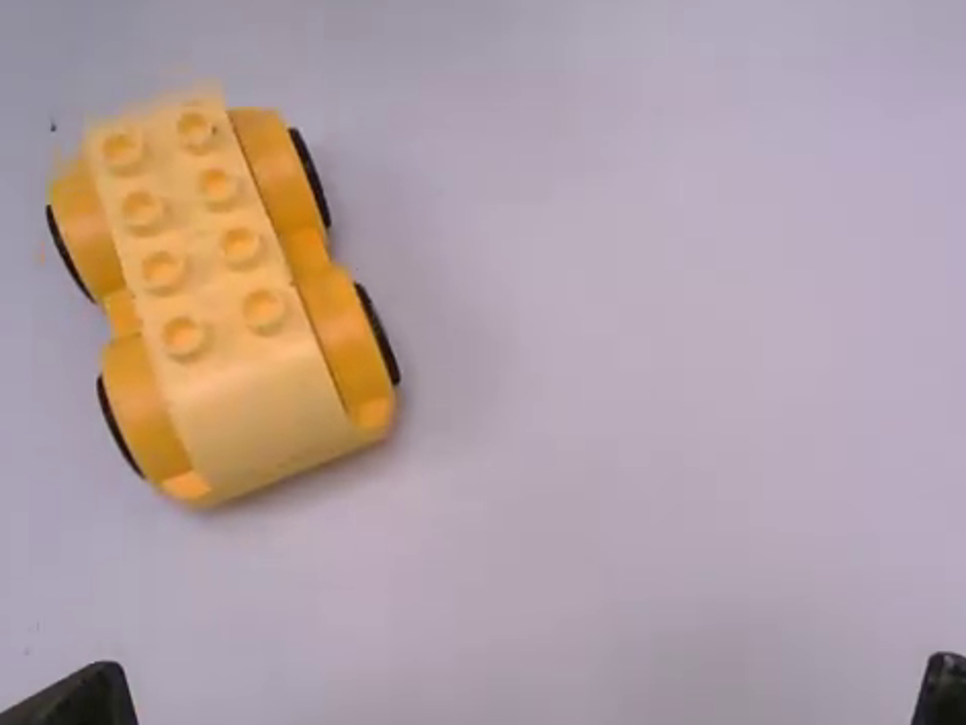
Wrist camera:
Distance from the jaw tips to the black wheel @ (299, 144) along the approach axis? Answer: Roughly 5.1 inches
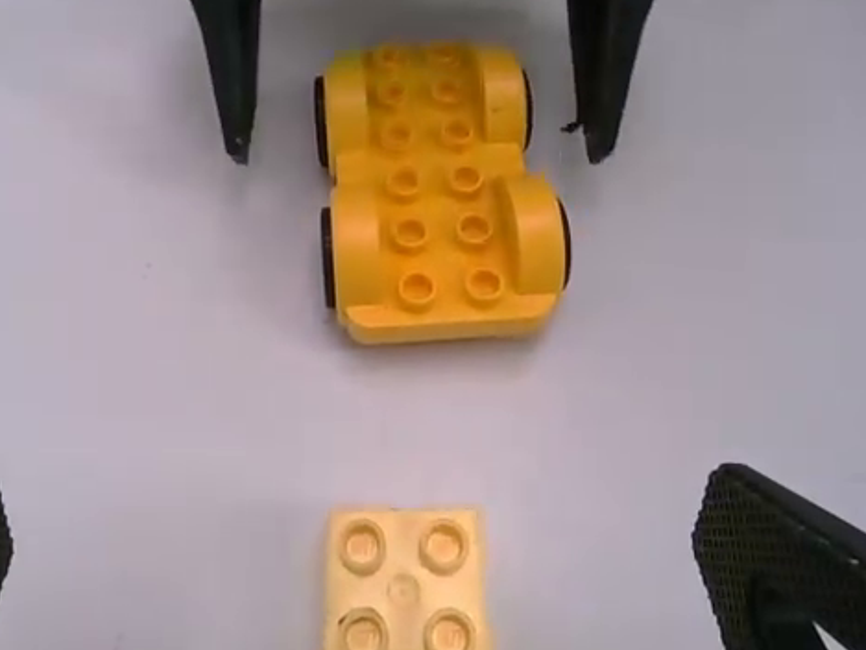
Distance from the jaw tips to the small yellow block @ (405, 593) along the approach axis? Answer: Roughly 1.0 inches
